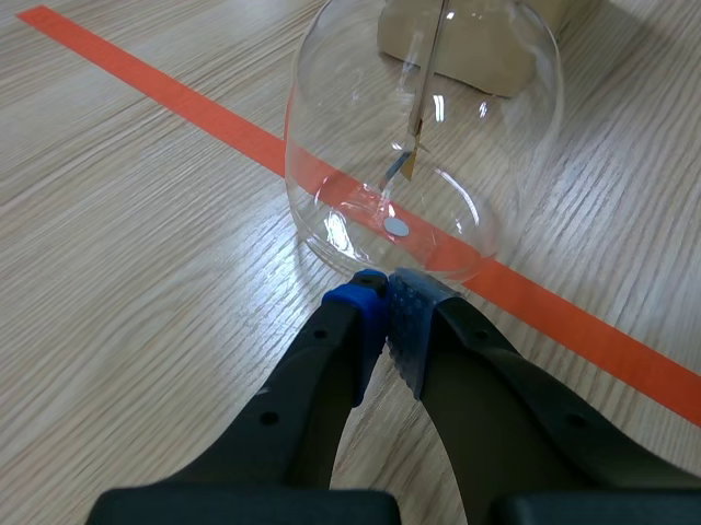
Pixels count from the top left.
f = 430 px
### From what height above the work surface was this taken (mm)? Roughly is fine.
150mm.

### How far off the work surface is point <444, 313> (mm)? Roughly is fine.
46mm.

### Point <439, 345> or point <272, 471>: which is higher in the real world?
Point <272, 471>.

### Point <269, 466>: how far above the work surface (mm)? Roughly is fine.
74mm.

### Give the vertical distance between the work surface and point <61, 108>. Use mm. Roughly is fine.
0mm.

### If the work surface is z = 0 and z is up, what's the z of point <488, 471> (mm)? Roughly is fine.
42mm.

